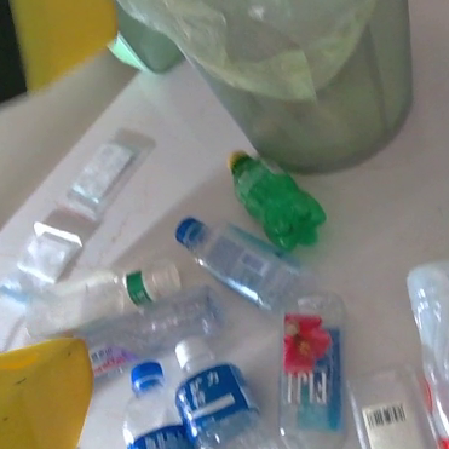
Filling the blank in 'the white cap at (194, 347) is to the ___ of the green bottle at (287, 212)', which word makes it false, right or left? right
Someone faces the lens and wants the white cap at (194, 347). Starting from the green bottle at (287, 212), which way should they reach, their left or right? right
